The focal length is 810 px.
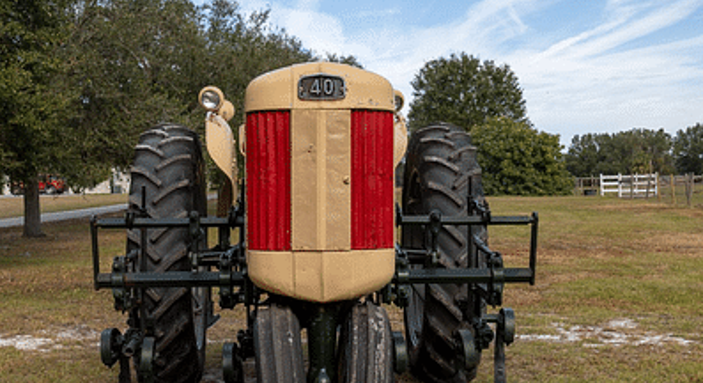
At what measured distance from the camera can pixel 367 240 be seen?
159 inches

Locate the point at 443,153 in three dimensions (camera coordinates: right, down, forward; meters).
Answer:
(0.68, -0.28, 5.98)

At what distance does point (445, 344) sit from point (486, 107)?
71672 mm

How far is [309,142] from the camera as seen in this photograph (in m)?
3.97

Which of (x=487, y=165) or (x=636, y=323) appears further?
(x=487, y=165)

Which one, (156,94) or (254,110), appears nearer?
(254,110)

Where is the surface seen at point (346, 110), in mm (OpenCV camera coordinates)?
(-26, -394, 3984)

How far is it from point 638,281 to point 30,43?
437 inches

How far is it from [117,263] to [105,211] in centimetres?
3430

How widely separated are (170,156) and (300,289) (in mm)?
2683

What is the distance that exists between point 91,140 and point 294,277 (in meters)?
18.2

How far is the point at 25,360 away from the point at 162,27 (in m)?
18.7

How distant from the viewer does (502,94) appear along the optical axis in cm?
7624

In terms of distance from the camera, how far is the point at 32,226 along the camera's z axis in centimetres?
2265

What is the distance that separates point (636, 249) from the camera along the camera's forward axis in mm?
17171

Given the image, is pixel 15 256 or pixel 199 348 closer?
pixel 199 348

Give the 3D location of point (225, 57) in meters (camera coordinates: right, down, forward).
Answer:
(-4.23, -4.49, 27.38)

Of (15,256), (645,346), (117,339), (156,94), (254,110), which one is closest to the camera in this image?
(254,110)

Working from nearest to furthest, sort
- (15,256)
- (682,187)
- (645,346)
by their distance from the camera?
(645,346)
(15,256)
(682,187)

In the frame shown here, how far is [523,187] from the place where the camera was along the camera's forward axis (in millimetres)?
58272

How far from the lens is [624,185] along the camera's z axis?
49488 mm

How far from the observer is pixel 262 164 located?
4.07 m

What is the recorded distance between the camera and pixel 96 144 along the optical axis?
68.9 ft
